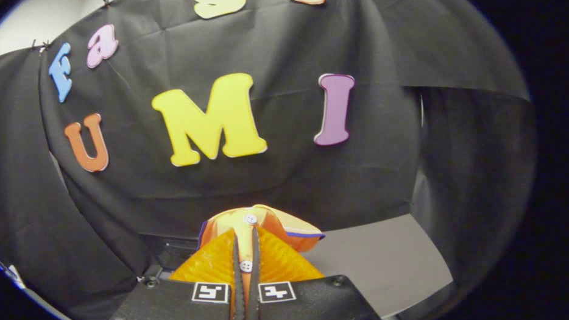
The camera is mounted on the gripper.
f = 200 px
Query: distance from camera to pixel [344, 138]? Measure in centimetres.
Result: 71 centimetres.
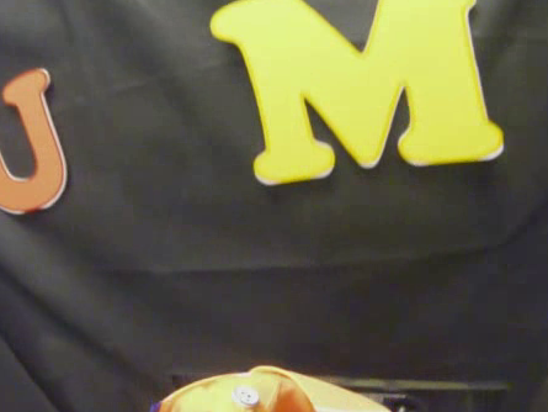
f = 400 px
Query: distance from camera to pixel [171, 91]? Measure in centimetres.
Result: 59 centimetres.
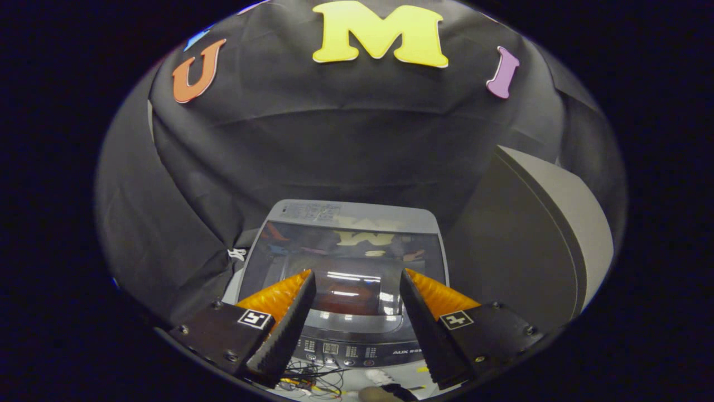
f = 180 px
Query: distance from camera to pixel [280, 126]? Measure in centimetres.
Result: 47 centimetres.
